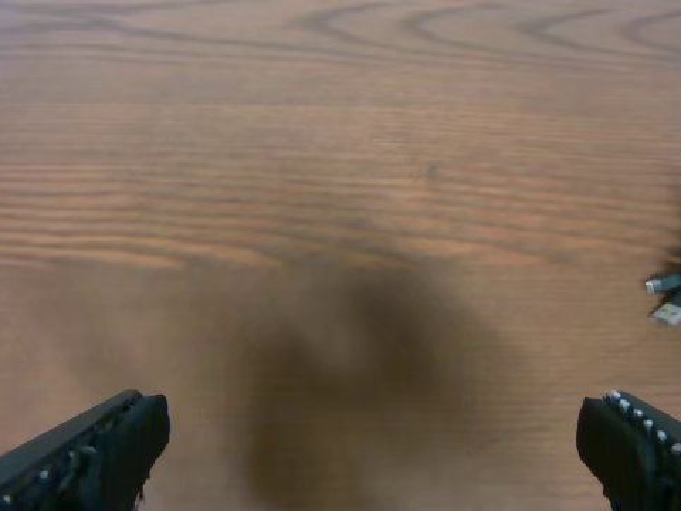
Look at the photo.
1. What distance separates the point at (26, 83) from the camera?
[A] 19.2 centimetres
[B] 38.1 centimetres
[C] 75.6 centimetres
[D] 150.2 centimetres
[B]
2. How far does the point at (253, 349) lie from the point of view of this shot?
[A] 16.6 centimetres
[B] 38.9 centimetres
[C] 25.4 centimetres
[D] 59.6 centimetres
[C]
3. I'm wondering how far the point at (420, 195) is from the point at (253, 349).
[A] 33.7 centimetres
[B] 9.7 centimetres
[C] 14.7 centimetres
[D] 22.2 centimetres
[C]
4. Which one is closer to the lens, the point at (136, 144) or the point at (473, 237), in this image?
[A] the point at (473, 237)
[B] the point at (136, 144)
[A]
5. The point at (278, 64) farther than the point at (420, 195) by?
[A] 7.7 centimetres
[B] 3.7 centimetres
[A]
